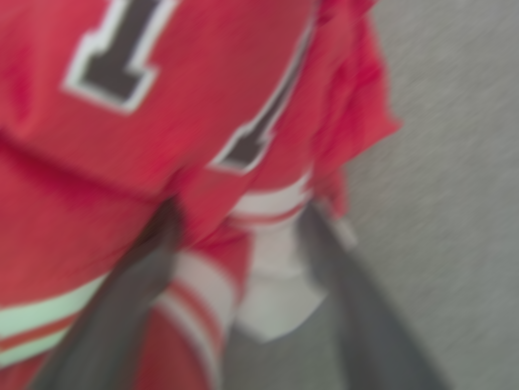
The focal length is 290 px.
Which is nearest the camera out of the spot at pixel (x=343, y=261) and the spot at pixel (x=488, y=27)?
The spot at pixel (x=343, y=261)

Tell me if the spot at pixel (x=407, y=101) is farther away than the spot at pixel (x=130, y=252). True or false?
True

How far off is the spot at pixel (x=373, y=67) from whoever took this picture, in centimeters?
10.5 cm

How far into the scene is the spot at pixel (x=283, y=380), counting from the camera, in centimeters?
11.2 cm

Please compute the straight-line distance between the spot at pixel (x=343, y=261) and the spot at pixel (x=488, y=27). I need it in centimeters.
11.4 cm

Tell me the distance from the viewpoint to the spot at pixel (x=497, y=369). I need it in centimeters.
10.5 cm

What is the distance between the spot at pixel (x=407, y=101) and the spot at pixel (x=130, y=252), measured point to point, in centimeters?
11.0 cm

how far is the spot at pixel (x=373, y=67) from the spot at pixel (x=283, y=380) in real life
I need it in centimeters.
12.4 cm

